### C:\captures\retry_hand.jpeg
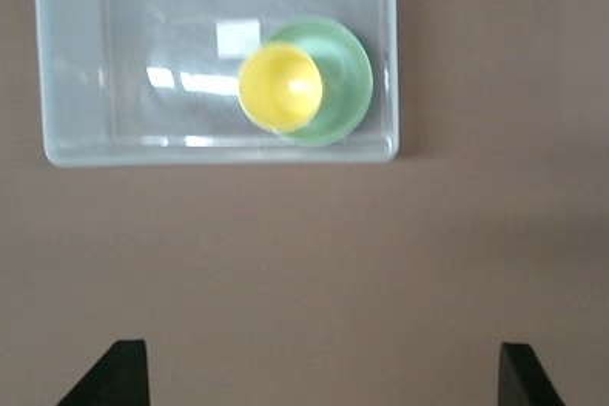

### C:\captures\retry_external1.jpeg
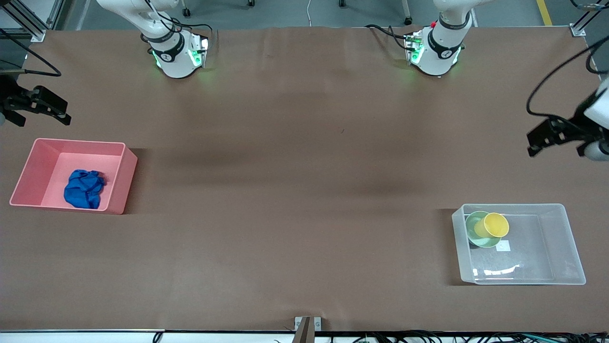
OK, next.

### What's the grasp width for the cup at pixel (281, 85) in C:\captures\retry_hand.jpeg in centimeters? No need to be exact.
7 cm.

